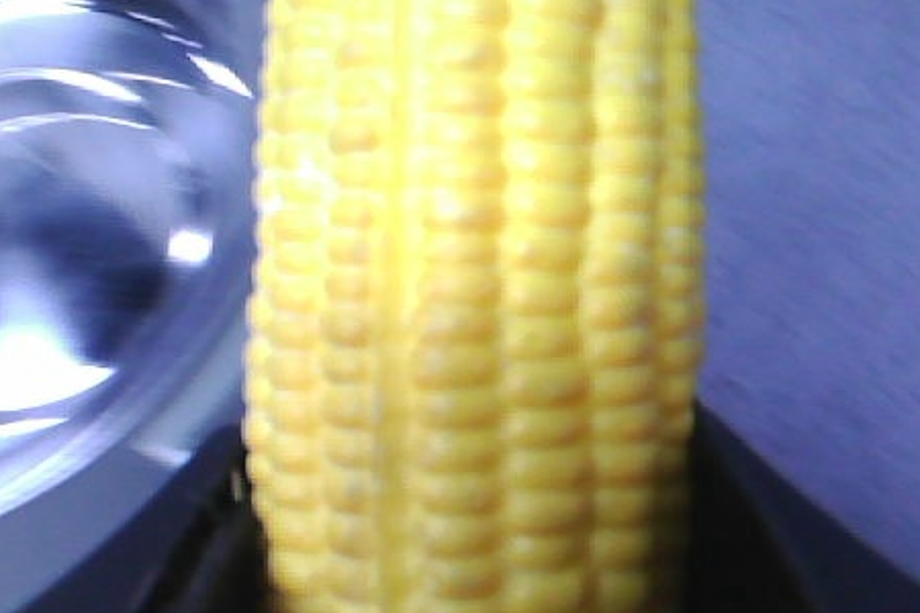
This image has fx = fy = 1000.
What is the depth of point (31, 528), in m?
0.222
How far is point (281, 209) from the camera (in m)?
0.091
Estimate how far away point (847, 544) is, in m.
0.083
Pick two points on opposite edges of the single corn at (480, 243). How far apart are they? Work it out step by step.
Physical size ≈ 4.2 cm
Edge pixels: (260, 243), (702, 243)
Apparent size = 702 - 260 = 442 px
